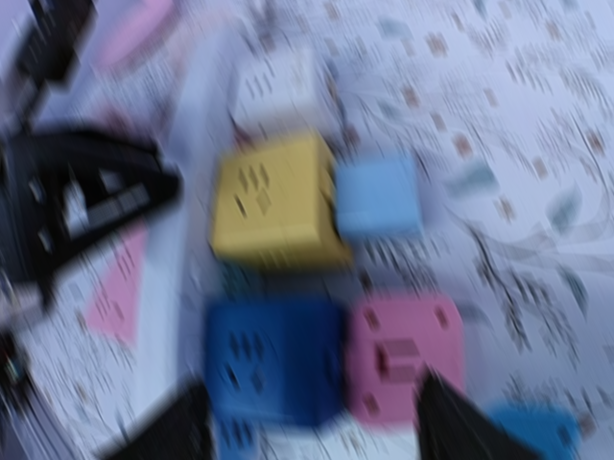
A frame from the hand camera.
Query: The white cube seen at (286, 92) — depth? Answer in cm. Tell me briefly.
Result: Depth: 17.9 cm.
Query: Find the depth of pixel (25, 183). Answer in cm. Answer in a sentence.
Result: I'd say 9.2 cm.
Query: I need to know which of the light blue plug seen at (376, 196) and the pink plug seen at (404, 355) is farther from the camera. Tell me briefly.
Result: The light blue plug, I'd say.
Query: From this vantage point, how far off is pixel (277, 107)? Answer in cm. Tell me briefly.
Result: Approximately 18.2 cm.
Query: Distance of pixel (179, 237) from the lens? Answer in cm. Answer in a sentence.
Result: It's about 14.5 cm away.
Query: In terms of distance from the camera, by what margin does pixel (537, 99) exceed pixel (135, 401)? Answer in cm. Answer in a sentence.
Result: Pixel (537, 99) is farther by 4.9 cm.
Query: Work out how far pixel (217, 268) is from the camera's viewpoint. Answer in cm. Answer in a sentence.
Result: I'd say 16.1 cm.
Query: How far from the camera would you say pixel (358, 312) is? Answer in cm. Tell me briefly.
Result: About 14.2 cm.
